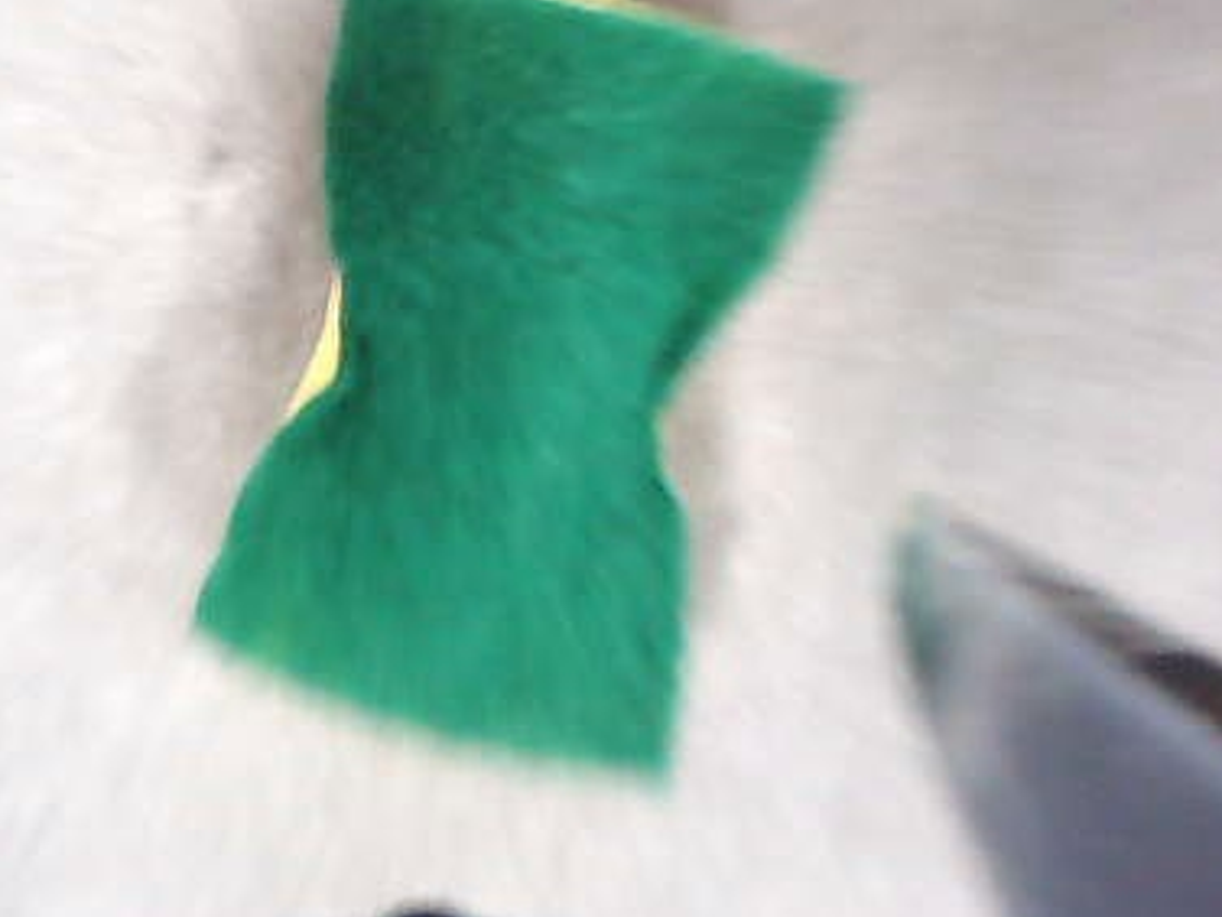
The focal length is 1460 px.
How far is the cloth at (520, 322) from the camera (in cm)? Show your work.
Actual size ≈ 9.6 cm
Endpoints: (413, 725), (606, 3)
Size in the image = sqrt((606 - 413)^2 + (725 - 3)^2) = 747 px
Depth = focal length * actual size / size in the image = 1460 * 9.6 / 747 = 18.8 cm
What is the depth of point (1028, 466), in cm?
22.1
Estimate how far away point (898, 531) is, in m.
0.222
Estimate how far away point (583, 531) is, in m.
0.190
